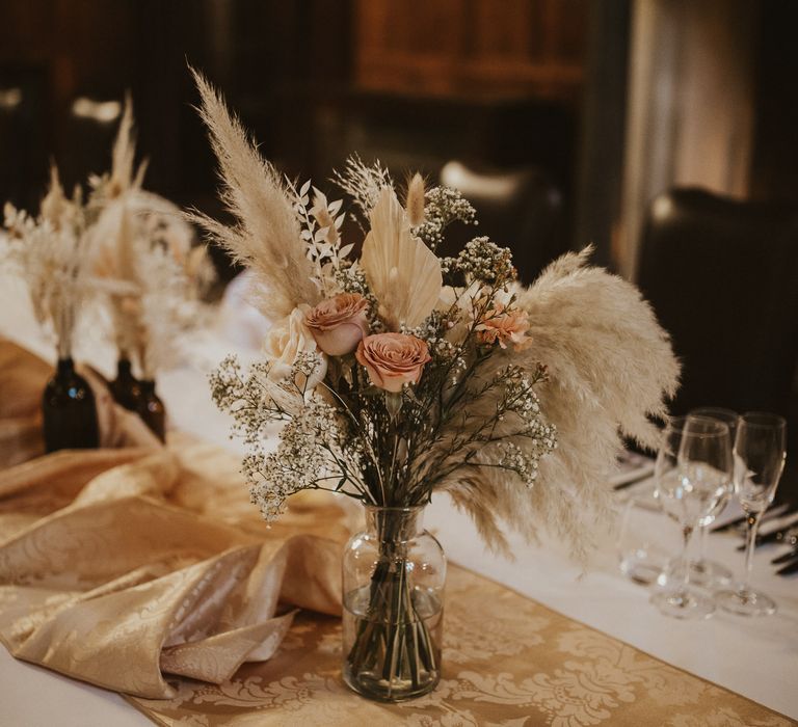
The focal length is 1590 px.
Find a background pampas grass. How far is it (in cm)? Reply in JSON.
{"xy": [579, 402], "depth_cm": 141.1}
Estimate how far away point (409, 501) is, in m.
1.43
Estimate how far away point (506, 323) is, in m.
1.36
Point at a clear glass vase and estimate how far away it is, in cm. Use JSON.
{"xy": [393, 606], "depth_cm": 144.8}
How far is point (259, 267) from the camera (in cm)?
142.3
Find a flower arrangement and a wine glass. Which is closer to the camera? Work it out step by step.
Flower arrangement: pixel (425, 369), depth ≈ 139.2 cm
Wine glass: pixel (754, 497), depth ≈ 162.4 cm
Depths: 139.2 < 162.4
Closer: flower arrangement
